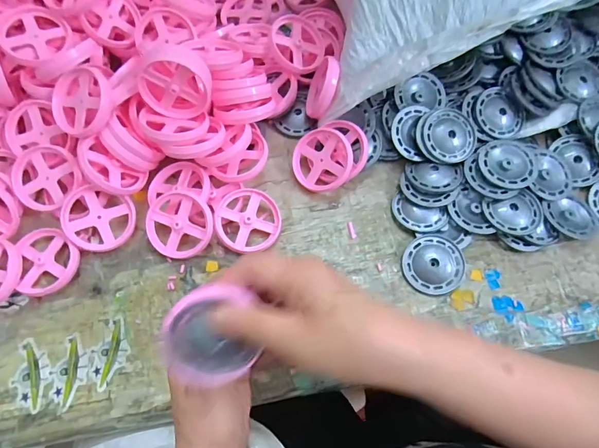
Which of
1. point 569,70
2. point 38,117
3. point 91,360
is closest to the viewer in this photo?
point 91,360

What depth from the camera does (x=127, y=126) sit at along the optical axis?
0.39 meters

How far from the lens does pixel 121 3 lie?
1.421 ft

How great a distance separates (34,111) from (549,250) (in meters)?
0.53

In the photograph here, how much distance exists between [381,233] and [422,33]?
0.20 m

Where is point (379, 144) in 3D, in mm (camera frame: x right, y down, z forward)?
(84, -84, 412)

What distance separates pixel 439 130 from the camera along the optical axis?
0.41 meters

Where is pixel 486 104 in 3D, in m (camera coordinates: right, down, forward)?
(0.203, -0.130, 0.422)

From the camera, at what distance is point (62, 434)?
32.7cm

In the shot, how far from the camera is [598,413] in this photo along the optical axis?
226mm

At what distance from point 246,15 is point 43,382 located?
0.46 meters

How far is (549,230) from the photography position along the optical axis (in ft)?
1.27

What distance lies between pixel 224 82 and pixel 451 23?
0.23 metres

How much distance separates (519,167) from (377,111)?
156 mm

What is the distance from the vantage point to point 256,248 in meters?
0.38

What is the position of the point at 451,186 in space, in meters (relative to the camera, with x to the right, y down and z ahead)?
(0.155, -0.038, 0.397)

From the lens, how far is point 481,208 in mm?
392

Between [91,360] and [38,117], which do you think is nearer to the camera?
[91,360]

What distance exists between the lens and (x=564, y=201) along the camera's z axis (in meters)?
0.40

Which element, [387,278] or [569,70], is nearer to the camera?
[387,278]

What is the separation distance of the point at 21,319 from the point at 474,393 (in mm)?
384

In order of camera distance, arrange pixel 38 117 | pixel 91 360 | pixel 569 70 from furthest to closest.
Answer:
pixel 569 70 > pixel 38 117 > pixel 91 360
